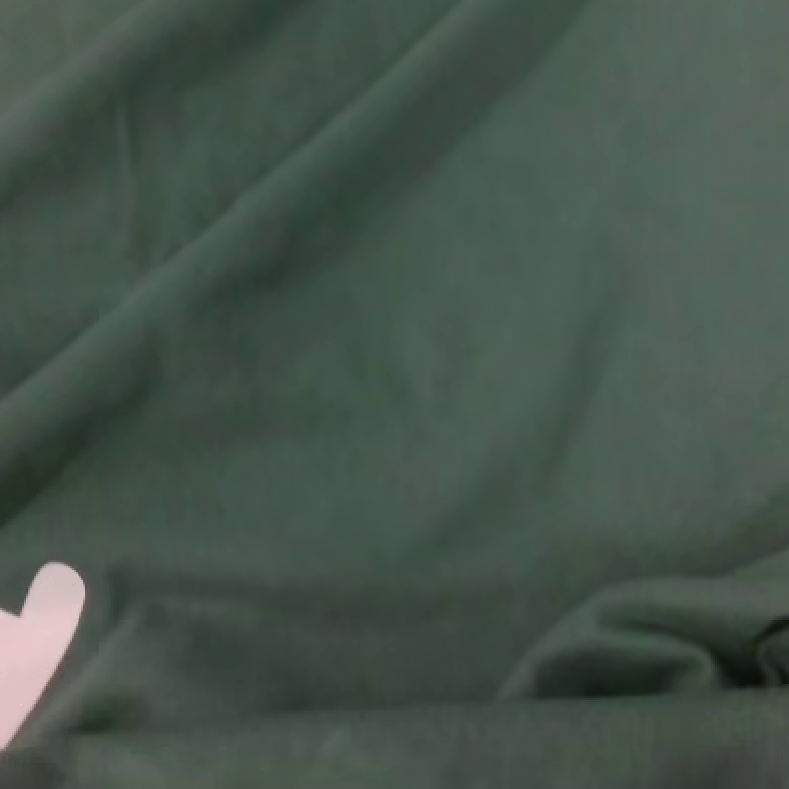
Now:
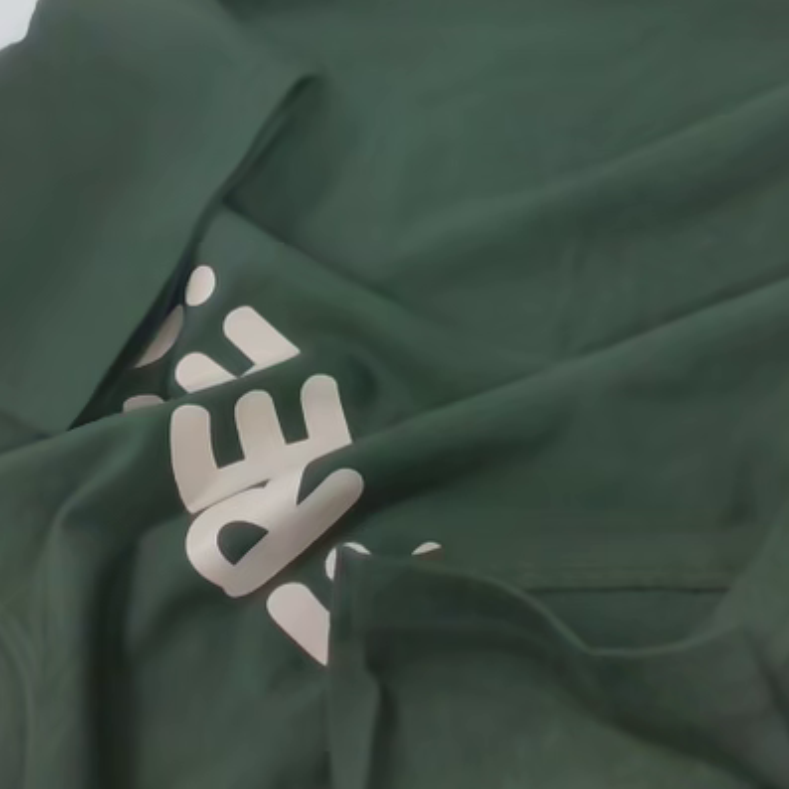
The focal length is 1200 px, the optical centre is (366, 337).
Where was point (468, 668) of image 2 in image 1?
[123, 711]
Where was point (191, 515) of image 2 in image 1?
out of view
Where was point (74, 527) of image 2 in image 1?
out of view
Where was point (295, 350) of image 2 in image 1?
out of view
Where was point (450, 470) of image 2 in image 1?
[44, 465]
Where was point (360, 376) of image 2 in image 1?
out of view
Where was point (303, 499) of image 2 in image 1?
out of view
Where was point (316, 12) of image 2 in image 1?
out of view
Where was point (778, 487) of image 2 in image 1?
[425, 345]
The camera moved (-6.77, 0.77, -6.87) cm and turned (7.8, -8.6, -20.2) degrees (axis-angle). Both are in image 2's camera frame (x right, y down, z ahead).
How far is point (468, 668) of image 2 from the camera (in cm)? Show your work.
Same point in image 1: (123, 711)
Lens distortion: small
Without the rotation = (123, 711) rotated by (-7.8, 8.6, 20.2) degrees = (151, 803)
Parallax in x = 151 − 468 = -317 px
Pixels from centre = 151 − 366 = -215 px
Depth = (focal length × move right − pixels from centre × move ahead) / parallax = (1200 × (-6.77) − (-215) × (-6.87)) / (-317) = (-8124 − 1477.05) / (-317) = -9601.05 / (-317) = 30.3 cm
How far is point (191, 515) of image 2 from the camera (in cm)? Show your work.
Same point in image 1: out of view, so can't triangulate
Depth ≈ 35.1 cm
